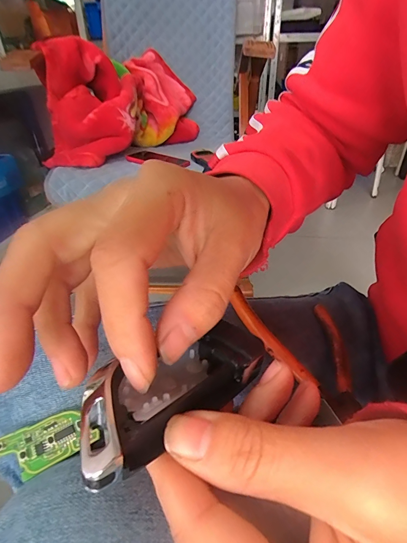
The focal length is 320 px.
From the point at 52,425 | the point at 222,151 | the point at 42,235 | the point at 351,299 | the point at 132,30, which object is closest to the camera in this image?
the point at 42,235

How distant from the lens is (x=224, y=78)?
3.635ft

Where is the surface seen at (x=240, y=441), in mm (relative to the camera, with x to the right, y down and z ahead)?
(10, 47, 88)

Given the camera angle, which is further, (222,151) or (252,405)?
(222,151)

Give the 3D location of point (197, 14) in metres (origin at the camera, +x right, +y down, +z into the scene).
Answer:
(-0.019, -0.854, 1.066)

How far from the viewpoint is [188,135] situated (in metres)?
1.057

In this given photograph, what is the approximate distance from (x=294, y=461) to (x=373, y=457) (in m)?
0.018

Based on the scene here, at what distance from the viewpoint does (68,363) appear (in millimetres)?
114

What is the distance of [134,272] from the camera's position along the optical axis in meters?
0.098

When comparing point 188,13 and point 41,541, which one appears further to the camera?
point 188,13

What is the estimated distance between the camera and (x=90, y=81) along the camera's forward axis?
2.591 feet

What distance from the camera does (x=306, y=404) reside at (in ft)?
0.402

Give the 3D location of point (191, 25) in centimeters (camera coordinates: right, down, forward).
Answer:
(-4.1, -83.0, 108.1)

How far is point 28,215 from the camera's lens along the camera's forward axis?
3.948ft

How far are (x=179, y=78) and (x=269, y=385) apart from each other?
1.210m

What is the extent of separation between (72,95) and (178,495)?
0.842m

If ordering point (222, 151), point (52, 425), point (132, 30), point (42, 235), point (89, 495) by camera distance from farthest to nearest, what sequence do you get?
point (132, 30) → point (222, 151) → point (52, 425) → point (89, 495) → point (42, 235)

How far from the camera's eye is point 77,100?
733 mm

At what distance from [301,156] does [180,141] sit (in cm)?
88.2

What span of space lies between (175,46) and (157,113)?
1.159 ft

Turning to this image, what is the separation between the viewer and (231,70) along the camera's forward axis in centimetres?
111.3

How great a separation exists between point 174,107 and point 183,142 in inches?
4.38
